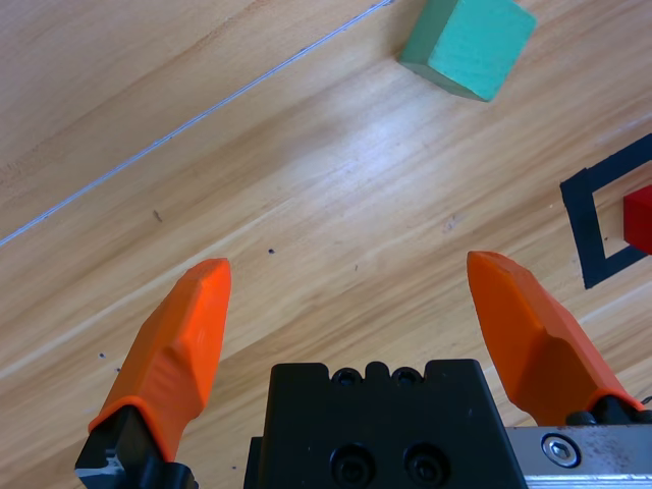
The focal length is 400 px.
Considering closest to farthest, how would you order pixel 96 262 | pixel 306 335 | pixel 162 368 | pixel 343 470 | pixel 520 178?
pixel 343 470 < pixel 162 368 < pixel 96 262 < pixel 520 178 < pixel 306 335

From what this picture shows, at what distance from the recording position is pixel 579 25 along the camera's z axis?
0.226m

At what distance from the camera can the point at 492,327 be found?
120mm

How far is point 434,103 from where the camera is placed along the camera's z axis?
0.233m

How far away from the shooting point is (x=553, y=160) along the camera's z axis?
262 millimetres

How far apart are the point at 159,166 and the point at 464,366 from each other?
0.199 m

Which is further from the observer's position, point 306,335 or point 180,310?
point 306,335

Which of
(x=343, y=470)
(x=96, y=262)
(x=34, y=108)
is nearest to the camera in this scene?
(x=343, y=470)

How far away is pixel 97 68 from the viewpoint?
197 mm

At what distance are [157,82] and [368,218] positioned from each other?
0.466 feet

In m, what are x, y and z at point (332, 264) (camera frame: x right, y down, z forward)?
(0.005, 0.011, 0.268)

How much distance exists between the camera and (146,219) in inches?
9.21

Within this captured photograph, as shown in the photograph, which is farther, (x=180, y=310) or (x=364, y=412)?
(x=180, y=310)

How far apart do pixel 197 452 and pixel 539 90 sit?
14.19 inches

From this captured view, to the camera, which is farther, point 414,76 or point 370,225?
point 370,225

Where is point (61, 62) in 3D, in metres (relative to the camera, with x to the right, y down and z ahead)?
(-0.128, -0.090, 0.193)

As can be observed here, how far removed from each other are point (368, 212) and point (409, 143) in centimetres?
4.9

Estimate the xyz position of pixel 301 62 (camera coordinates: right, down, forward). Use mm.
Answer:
(-13, -98, 211)

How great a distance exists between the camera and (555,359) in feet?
0.303

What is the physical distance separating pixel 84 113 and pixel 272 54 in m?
0.102

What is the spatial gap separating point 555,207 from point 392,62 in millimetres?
156

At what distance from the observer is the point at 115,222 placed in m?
0.232

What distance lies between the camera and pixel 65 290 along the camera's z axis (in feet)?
0.803
